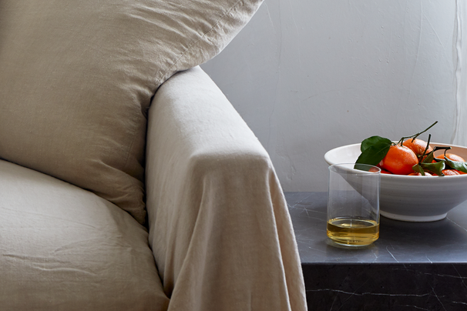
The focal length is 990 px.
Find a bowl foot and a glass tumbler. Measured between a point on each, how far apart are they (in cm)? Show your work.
Bowl foot: pixel (413, 217), depth: about 133.4 cm
Glass tumbler: pixel (353, 205), depth: about 126.3 cm
Difference across the image: about 9.6 cm
Depth difference = 133.4 - 126.3 = 7.1 cm
Distance = sqrt(difference across the image^2 + depth difference^2) = sqrt(9.6^2 + 7.1^2) = 11.9 cm
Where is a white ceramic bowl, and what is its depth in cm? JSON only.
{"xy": [425, 188], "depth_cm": 127.4}
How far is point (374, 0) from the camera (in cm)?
168.8
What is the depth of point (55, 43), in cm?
126.8
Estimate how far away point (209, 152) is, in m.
0.986
